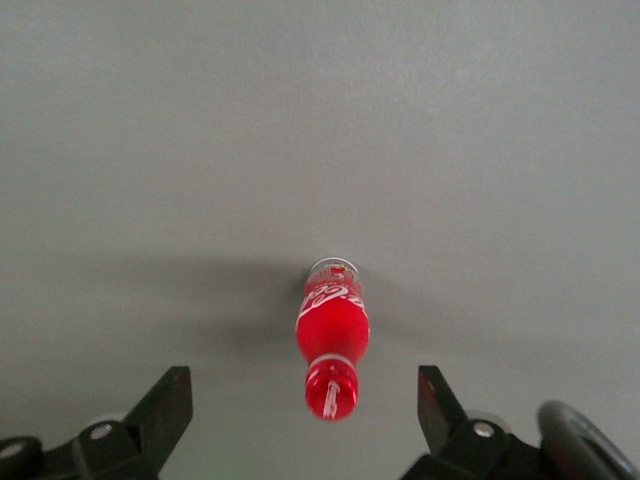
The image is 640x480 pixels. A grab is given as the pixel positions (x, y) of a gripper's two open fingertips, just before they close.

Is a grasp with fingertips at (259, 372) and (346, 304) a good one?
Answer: No

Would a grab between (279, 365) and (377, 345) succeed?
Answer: Yes

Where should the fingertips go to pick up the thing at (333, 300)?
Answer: [[289, 328], [383, 390]]

